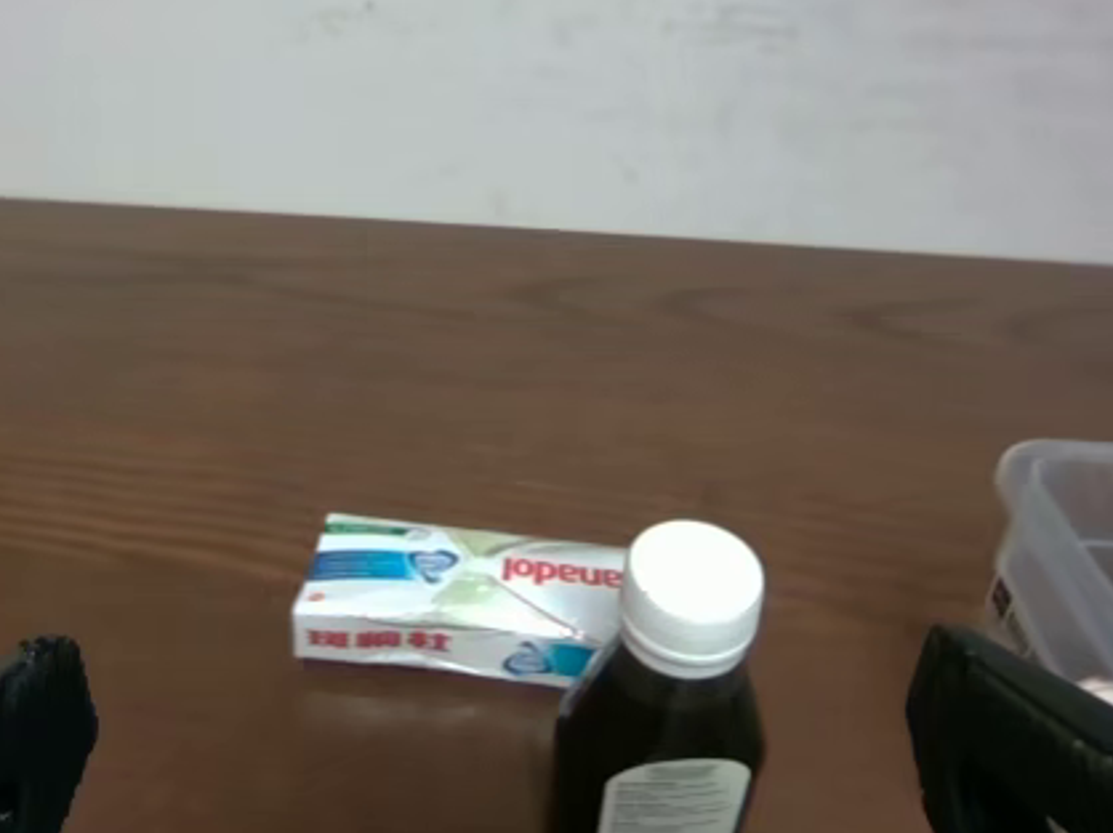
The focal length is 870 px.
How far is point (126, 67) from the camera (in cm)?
60.0
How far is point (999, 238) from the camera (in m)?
0.59
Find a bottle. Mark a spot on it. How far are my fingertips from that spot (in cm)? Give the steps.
Where the fingertips would meet: at (471, 675), depth ≈ 9.5 cm
Bottle: at (661, 735), depth ≈ 19.3 cm
Forward = object depth - fingertip depth = 19.3 - 9.5 = 9.8 cm
Right of the fingertips ≈ 4.2 cm
Down from the fingertips ≈ 4.9 cm
Distance = √(forward² + right² + down²) = √(9.8² + 4.2² + 4.9²) = 11.7 cm
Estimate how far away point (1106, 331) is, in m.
0.51
